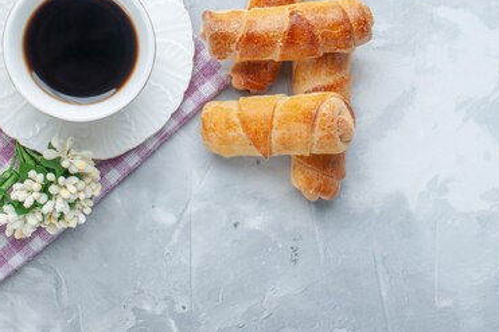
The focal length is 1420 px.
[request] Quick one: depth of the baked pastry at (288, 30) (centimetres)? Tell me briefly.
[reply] Maybe 90.3 cm.
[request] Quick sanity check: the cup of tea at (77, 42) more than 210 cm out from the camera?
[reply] Nope.
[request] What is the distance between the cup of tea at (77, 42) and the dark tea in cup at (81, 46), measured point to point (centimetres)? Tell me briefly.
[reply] Somewhere around 0.4 cm.
